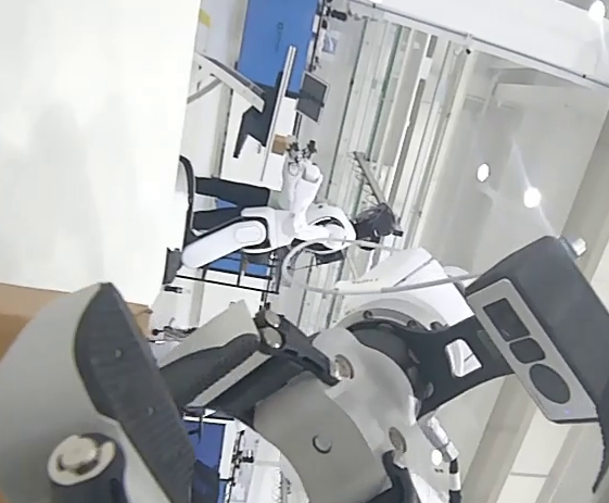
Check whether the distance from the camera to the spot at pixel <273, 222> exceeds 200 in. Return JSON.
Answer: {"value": false}
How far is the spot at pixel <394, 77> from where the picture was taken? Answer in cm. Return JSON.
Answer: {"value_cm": 624.2}
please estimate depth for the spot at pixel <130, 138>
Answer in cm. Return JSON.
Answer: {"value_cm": 49.0}
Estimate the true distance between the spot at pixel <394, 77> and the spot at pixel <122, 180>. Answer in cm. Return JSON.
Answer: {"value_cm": 621.4}
